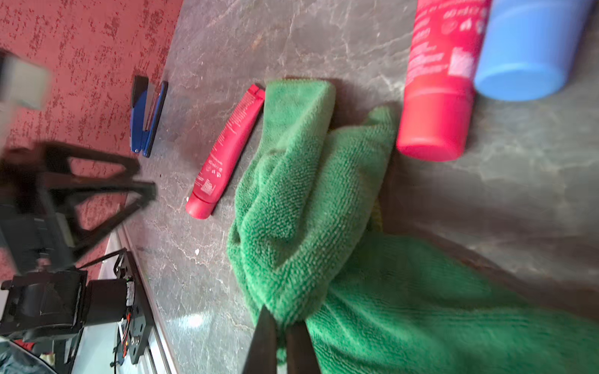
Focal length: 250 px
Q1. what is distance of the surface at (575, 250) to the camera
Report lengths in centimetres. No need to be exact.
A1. 10

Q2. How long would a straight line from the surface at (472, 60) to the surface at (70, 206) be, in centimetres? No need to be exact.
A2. 27

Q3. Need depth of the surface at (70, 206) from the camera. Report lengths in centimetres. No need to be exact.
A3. 18

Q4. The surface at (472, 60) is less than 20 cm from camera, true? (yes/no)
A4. yes

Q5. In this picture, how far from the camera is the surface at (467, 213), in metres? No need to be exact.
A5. 0.13

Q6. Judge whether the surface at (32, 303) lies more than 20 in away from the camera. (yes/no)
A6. no

